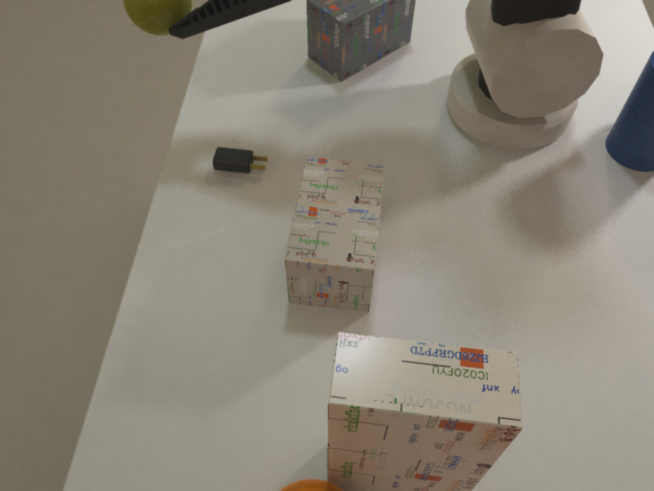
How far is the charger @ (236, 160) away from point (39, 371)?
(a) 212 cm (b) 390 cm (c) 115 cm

c

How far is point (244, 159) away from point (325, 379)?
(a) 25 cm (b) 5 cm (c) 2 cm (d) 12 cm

a

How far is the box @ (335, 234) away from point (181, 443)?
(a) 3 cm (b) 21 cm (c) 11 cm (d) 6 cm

b

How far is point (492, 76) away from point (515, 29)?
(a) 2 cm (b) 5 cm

b

